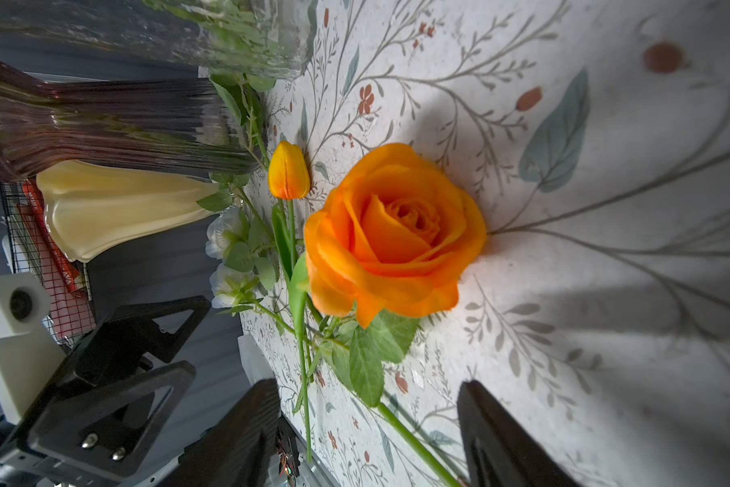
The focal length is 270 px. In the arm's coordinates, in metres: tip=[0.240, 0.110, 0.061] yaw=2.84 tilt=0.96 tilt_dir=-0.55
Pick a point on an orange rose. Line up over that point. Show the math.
Orange rose: pixel (394, 237)
Going straight down, the gripper lands at: (470, 336)
Error right in the picture: about -0.008 m
Error up in the picture: about 0.049 m
Picture right, in the arm's axes = (cos(yaw), sin(yaw)) = (cos(2.84), sin(2.84)) = (-0.955, 0.297)
Picture up, in the arm's axes = (-sin(yaw), cos(yaw)) = (-0.297, -0.955)
Move = error right * picture right + error up * picture up = -0.008 * (-0.955, 0.297) + 0.049 * (-0.297, -0.955) = (-0.007, -0.049) m
New position = tip + move = (0.240, 0.110) + (-0.007, -0.049) = (0.233, 0.061) m
Length of the move = sqrt((-0.007)^2 + (-0.049)^2) = 0.049 m
Already lined up (within 0.02 m)? 0.049 >= 0.02, so no
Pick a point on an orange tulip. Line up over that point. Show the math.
Orange tulip: pixel (288, 181)
Going straight down, the gripper lands at: (470, 336)
Error right in the picture: about -0.159 m
Error up in the picture: about 0.059 m
Picture right, in the arm's axes = (cos(yaw), sin(yaw)) = (cos(2.84), sin(2.84)) = (-0.955, 0.297)
Picture up, in the arm's axes = (-sin(yaw), cos(yaw)) = (-0.297, -0.955)
Move = error right * picture right + error up * picture up = -0.159 * (-0.955, 0.297) + 0.059 * (-0.297, -0.955) = (0.134, -0.104) m
New position = tip + move = (0.240, 0.110) + (0.134, -0.104) = (0.374, 0.006) m
Length of the move = sqrt(0.134^2 + (-0.104)^2) = 0.170 m
Already lined up (within 0.02 m)? 0.170 >= 0.02, so no
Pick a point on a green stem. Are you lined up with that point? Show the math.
Green stem: pixel (418, 447)
Going straight down, the gripper lands at: (470, 336)
Error right in the picture: about -0.023 m
Error up in the picture: about -0.083 m
Picture right, in the arm's axes = (cos(yaw), sin(yaw)) = (cos(2.84), sin(2.84)) = (-0.955, 0.297)
Picture up, in the arm's axes = (-sin(yaw), cos(yaw)) = (-0.297, -0.955)
Move = error right * picture right + error up * picture up = -0.023 * (-0.955, 0.297) + (-0.083) * (-0.297, -0.955) = (0.047, 0.072) m
New position = tip + move = (0.240, 0.110) + (0.047, 0.072) = (0.287, 0.182) m
Length of the move = sqrt(0.047^2 + 0.072^2) = 0.086 m
Lined up (within 0.02 m)? 0.086 >= 0.02, so no
